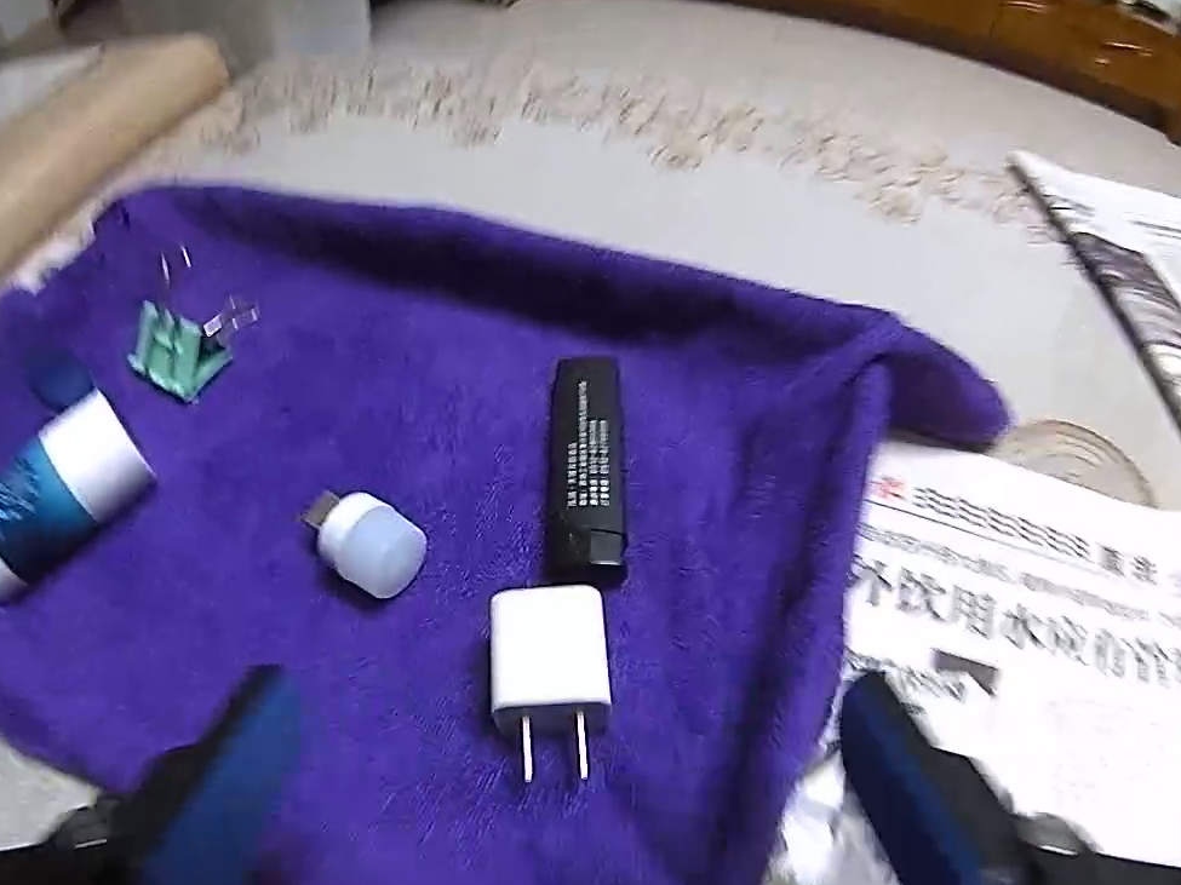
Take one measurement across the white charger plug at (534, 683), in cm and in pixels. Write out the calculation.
Physical span ≈ 2.6 cm
Endpoints: (491, 686), (608, 680)
Apparent span = √((608 - 491)² + (686 - 680)²) = 117 px
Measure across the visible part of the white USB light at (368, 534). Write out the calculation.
Physical span ≈ 2.3 cm
Endpoints: (338, 573), (390, 506)
Apparent span = √((390 - 338)² + (573 - 506)²) = 85 px
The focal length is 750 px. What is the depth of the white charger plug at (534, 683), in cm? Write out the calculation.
Distance = focal length × physical span / apparent span = 750 × 2.6 / 117 = 16.7 cm
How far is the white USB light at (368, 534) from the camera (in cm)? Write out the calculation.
Distance = focal length × physical span / apparent span = 750 × 2.3 / 85 = 20.3 cm
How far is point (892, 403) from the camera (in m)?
0.222
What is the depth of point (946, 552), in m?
0.209
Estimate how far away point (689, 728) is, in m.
0.174
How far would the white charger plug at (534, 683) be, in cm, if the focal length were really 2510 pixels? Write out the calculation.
Distance = focal length × physical span / apparent span = 2510 × 2.6 / 117 = 55.8 cm
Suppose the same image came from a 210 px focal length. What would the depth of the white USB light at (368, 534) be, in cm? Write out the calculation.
Distance = focal length × physical span / apparent span = 210 × 2.3 / 85 = 5.7 cm
